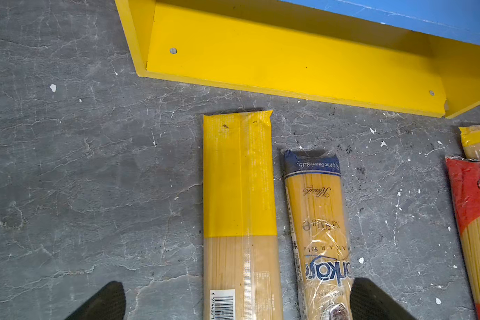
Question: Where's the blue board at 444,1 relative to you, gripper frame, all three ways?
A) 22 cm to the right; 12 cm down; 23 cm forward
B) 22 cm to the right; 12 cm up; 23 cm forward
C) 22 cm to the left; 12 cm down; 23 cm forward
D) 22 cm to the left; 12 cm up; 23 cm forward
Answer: B)

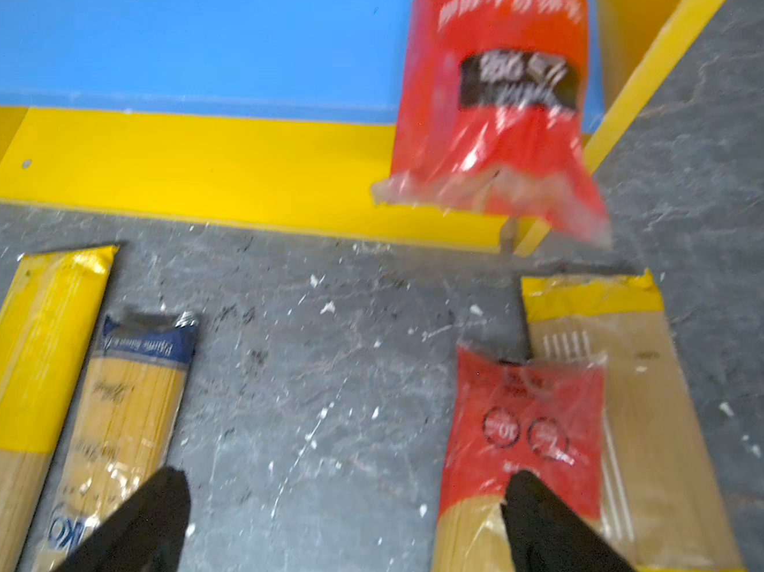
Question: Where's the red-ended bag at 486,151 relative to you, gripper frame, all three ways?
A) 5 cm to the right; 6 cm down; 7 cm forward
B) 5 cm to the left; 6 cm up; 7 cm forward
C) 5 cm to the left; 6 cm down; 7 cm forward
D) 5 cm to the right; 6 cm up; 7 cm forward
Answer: D)

